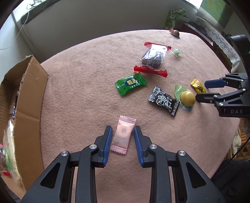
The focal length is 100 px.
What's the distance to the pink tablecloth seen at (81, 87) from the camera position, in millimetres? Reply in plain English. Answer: From the lens, the pink tablecloth seen at (81, 87) is about 137 mm away.
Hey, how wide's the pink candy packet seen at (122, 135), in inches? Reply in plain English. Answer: A grasp on the pink candy packet seen at (122, 135) requires a jaw opening of about 0.8 in.
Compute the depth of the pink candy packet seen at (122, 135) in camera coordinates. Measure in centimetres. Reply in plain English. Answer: The pink candy packet seen at (122, 135) appears at a camera distance of 11.5 cm.
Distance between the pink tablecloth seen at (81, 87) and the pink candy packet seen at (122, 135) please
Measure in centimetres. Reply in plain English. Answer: The vector from the pink tablecloth seen at (81, 87) to the pink candy packet seen at (122, 135) has a length of 9.3 cm.
